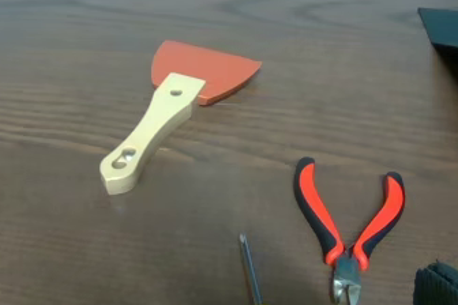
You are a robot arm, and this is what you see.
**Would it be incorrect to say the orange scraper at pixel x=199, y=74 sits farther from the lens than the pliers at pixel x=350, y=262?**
No

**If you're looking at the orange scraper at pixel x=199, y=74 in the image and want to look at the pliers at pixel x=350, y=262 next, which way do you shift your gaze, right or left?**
Right

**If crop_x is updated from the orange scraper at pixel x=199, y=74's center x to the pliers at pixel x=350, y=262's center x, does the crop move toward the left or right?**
Right

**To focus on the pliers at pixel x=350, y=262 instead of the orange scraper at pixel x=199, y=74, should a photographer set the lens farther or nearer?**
Nearer

